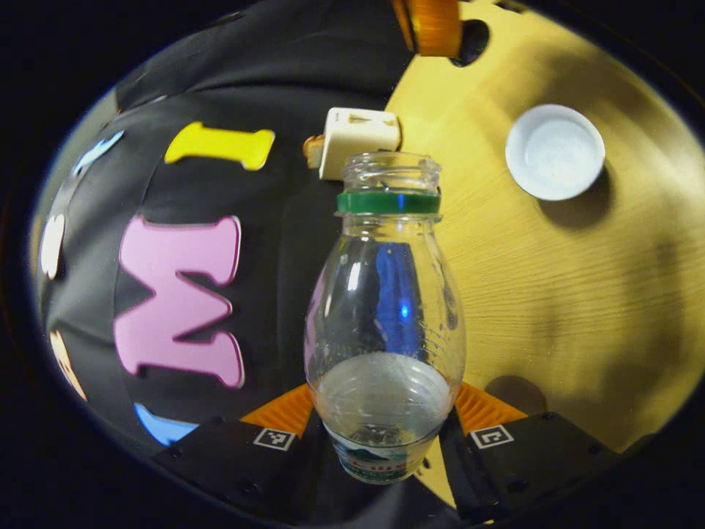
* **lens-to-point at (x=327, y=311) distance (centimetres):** 7.8
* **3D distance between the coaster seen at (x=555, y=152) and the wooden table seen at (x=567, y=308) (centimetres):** 16.0
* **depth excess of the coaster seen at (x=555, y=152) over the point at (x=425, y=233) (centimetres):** 4.8
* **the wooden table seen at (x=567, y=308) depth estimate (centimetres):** 14.1
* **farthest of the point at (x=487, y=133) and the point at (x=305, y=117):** point at (x=305, y=117)
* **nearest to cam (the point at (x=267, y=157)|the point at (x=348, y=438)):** point at (x=348, y=438)
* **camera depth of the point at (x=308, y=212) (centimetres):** 52.6
